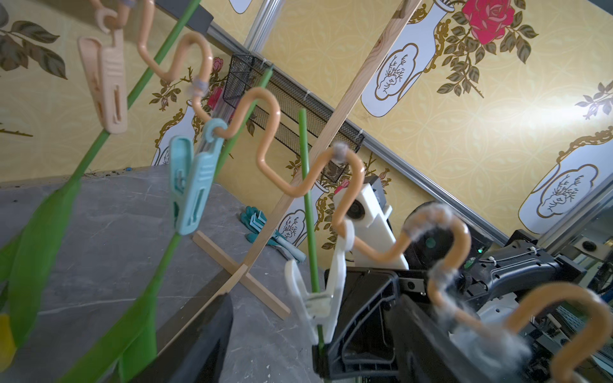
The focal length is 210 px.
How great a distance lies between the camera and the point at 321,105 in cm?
65.4

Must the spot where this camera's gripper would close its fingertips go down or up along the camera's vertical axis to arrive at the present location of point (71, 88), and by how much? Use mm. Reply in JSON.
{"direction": "up", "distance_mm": 214}

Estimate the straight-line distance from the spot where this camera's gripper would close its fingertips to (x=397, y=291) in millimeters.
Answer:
104

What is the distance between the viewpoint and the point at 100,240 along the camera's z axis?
376 millimetres

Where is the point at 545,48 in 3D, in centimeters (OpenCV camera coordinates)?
(61.0, -32.9, 54.7)

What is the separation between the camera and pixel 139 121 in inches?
20.92

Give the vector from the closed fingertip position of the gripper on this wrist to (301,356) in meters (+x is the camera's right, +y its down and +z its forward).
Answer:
(-0.014, 0.269, 0.330)

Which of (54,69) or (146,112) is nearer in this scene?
(54,69)

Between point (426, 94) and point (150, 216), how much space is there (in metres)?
0.780

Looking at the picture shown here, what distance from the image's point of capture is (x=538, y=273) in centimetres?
30.9

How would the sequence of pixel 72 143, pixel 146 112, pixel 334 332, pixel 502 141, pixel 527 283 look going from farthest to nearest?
pixel 502 141
pixel 146 112
pixel 72 143
pixel 527 283
pixel 334 332

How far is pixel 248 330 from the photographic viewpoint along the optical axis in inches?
15.93

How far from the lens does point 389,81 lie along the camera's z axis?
0.642 metres

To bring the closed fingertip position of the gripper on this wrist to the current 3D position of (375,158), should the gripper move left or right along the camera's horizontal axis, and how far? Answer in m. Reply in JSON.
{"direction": "right", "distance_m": 0.217}

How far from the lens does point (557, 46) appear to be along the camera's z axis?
541 mm

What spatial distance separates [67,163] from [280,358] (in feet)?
1.864

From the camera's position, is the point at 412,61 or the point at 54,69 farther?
the point at 412,61

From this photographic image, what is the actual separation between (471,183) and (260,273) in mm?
648

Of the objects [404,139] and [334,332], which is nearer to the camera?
[334,332]

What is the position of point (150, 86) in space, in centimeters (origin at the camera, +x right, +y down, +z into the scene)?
(-37.2, -21.8, 50.5)

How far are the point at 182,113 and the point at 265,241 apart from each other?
457 mm

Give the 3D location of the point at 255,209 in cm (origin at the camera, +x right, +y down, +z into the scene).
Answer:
(-17.2, 7.3, 69.8)

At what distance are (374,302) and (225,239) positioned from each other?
1.571ft

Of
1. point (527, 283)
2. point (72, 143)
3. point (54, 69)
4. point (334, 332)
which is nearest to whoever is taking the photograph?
point (334, 332)

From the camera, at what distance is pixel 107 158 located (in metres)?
0.513

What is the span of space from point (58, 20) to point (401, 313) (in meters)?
0.561

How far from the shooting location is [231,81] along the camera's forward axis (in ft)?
2.166
